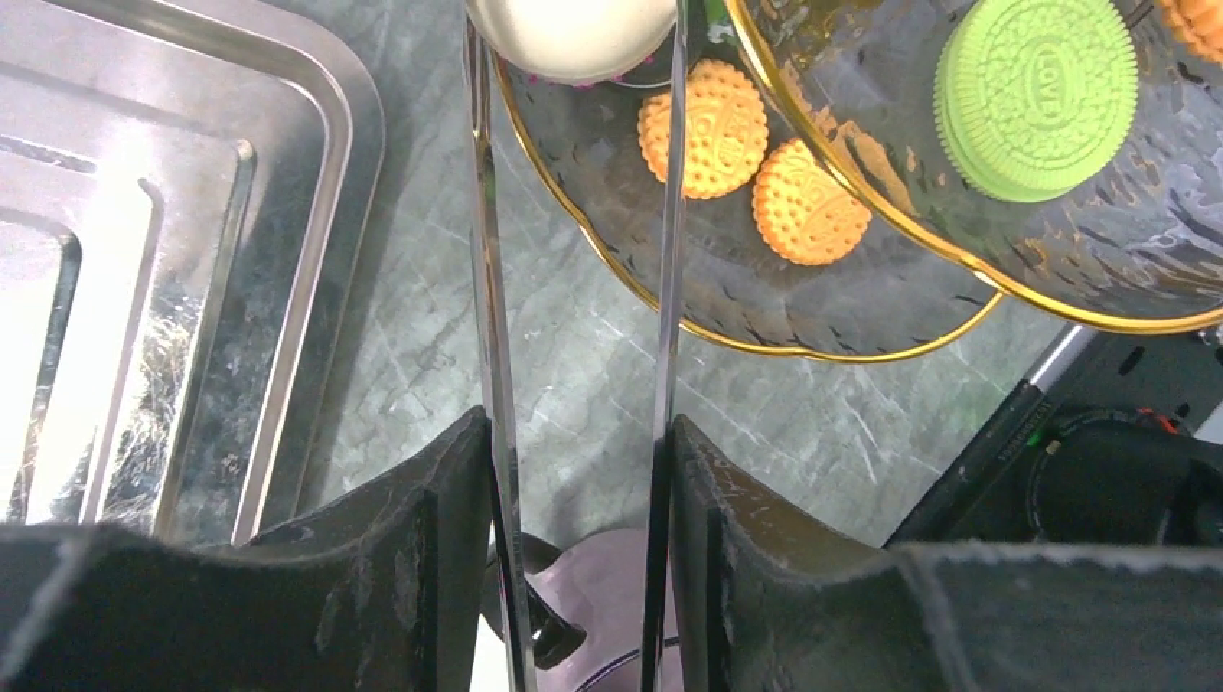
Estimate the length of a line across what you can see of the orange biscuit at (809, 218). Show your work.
True size ≈ 4.6 cm
Endpoints: (762, 170), (845, 255)
Apparent size = √((845 − 762)² + (255 − 170)²) = 119 px
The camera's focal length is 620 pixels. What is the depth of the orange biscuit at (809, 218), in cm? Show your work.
Depth = focal length × true size / apparent size = 620 × 4.6 / 119 = 24.0 cm
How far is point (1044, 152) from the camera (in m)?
0.127
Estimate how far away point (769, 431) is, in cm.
25.7
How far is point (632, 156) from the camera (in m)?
0.231
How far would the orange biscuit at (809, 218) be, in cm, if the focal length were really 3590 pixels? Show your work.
Depth = focal length × true size / apparent size = 3590 × 4.6 / 119 = 138.8 cm
